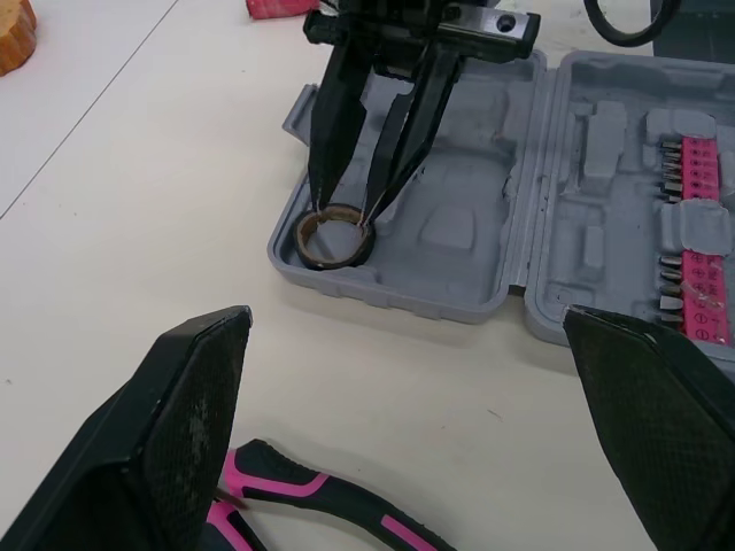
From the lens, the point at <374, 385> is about 21 cm away.
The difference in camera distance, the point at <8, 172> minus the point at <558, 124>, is 6 cm.
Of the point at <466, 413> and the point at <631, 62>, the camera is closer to the point at <466, 413>.
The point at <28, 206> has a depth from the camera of 30 cm.
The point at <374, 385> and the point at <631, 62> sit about 24 cm from each other.
